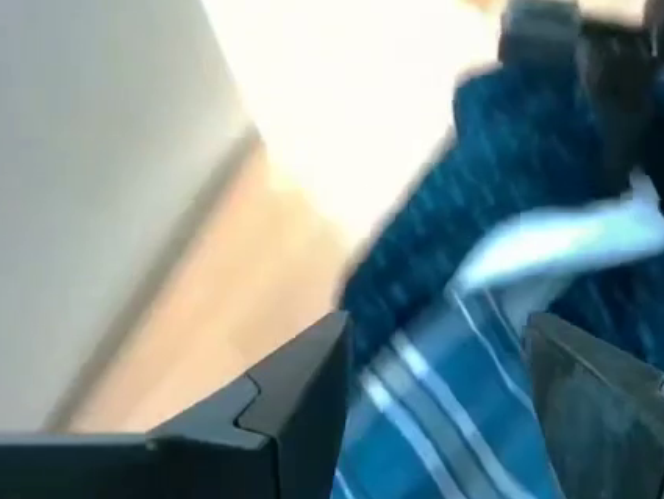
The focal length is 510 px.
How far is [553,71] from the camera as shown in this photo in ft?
0.754

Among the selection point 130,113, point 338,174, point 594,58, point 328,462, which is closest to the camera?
point 328,462

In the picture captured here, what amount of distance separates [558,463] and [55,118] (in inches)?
9.24

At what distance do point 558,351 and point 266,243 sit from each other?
26.2 cm

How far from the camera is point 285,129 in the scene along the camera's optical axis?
14.47 inches

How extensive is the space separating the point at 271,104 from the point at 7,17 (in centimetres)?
20.0

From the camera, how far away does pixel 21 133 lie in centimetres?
22.0

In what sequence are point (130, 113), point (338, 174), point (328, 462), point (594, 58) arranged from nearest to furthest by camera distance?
point (328, 462) < point (594, 58) < point (130, 113) < point (338, 174)

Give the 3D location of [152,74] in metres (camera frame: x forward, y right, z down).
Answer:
(0.275, -0.092, -0.091)

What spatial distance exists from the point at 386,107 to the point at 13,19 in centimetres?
22.0

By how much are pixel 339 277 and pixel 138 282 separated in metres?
0.130

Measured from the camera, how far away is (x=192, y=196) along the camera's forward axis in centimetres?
35.7

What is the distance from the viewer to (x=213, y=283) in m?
0.329

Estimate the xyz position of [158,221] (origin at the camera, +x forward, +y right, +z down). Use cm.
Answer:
(33.3, -10.7, -1.8)

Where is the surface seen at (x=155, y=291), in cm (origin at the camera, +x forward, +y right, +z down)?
(33.6, -11.0, 2.7)

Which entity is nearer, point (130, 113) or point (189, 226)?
point (130, 113)

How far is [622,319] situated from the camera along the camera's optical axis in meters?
0.226

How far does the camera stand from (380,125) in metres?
0.349

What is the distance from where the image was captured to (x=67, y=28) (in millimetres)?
220

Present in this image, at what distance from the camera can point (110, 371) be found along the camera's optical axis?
321 millimetres

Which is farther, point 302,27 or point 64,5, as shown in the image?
point 302,27

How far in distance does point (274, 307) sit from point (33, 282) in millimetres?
121
